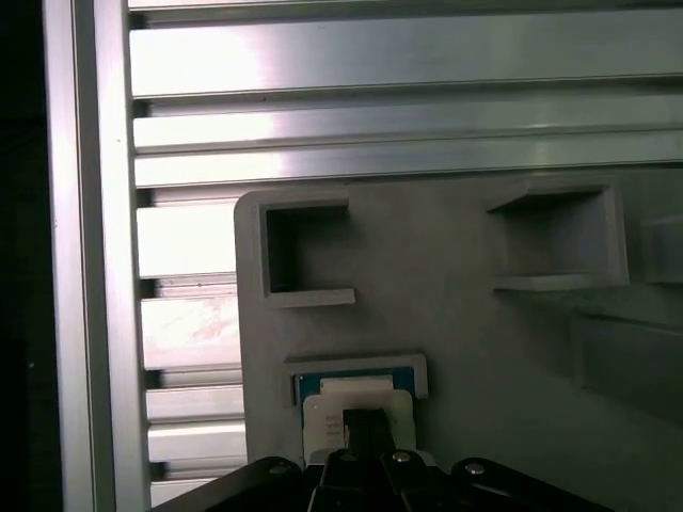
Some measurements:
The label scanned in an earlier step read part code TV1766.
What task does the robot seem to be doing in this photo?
It seems to be placing a small flat part into a bracketed holder, or picking it up from there.
So how far is the spot at pixel (320,411) from the point at (252,307)?
51 millimetres
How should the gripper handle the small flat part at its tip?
Gently, keeping it level.
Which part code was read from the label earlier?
TV1766
Is the spot at pixel (320,411) less than 65 millimetres out from the lens? Answer yes or no.
no
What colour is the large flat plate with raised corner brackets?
The large flat plate is grey.
How far away does the point at (552,113) sit from the point where this was shot?
191 millimetres
